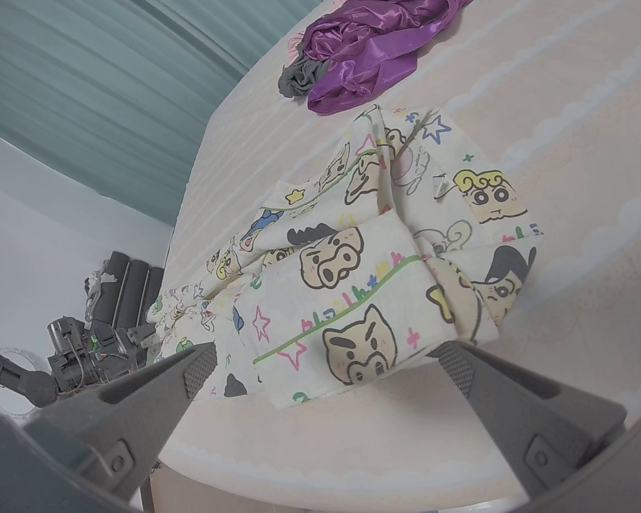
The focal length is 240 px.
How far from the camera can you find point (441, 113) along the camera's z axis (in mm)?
165

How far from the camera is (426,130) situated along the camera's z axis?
171 mm

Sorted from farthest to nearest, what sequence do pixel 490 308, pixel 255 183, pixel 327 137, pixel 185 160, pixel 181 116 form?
pixel 185 160, pixel 181 116, pixel 255 183, pixel 327 137, pixel 490 308

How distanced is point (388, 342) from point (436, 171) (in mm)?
123

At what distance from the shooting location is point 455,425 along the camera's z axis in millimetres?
99

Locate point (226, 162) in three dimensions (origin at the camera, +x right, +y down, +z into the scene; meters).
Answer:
(-0.221, -0.216, 0.503)

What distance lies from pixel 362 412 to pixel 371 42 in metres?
0.351

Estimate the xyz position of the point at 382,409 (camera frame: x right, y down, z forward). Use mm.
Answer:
(36, 91, 127)

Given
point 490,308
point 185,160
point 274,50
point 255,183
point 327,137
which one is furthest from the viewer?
point 185,160

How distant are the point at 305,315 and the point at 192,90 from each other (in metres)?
1.763

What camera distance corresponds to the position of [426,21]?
191 mm

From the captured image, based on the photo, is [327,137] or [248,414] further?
[327,137]

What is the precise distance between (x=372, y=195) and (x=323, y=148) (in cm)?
15.4

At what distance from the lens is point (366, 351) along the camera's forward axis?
12.4 cm

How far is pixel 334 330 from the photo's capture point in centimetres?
13.6

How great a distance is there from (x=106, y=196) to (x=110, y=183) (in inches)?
6.19

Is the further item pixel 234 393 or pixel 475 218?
pixel 234 393

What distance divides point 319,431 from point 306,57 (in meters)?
0.487

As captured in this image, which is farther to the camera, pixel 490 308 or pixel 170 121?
pixel 170 121

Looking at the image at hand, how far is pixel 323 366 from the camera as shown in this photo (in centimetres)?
13.7

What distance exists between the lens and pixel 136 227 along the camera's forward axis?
70.26 inches

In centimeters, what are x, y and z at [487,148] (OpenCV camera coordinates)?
(11.6, -7.2, 13.2)

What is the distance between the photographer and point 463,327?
0.101m
